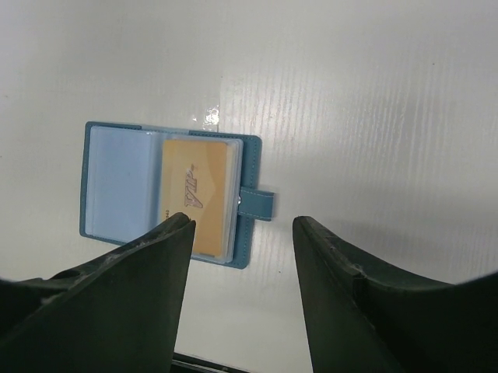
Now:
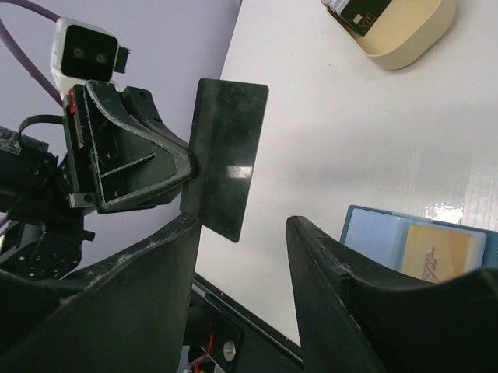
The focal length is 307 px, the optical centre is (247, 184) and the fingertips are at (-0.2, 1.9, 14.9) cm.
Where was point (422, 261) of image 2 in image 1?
[182, 184]
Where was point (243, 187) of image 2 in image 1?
out of view
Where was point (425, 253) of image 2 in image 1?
[184, 174]
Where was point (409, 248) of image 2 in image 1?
[166, 169]
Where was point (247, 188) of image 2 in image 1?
out of view
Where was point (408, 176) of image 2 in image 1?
[155, 74]
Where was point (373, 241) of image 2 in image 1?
[124, 166]
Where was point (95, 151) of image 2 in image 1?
out of view
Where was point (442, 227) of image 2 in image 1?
[199, 138]
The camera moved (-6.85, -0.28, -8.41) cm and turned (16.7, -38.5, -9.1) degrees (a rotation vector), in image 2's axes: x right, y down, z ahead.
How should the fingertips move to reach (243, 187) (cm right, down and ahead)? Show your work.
In image 1: out of view, so can't triangulate
Depth ≈ 16.5 cm
Right of the camera = (x - centre x) · depth / focal length = (243 - 247) · 16.5 / 307 = -0.2 cm
Down from the camera = (y - centre y) · depth / focal length = (187 - 184) · 16.5 / 307 = 0.2 cm
From the fingertips = (right, down, depth) - fingertips = (-0.2, 0.2, 16.5) - (-0.2, 1.9, 14.9) = (0.0, -1.7, 1.6) cm
Between the fingers? no
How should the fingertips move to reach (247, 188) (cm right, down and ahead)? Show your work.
In image 1: out of view, so can't triangulate
Depth ≈ 16.4 cm
Right of the camera = (x - centre x) · depth / focal length = (247 - 247) · 16.4 / 307 = 0.0 cm
Down from the camera = (y - centre y) · depth / focal length = (188 - 184) · 16.4 / 307 = 0.2 cm
From the fingertips = (right, down, depth) - fingertips = (0.0, 0.2, 16.4) - (-0.2, 1.9, 14.9) = (0.2, -1.7, 1.5) cm
Between the fingers? no
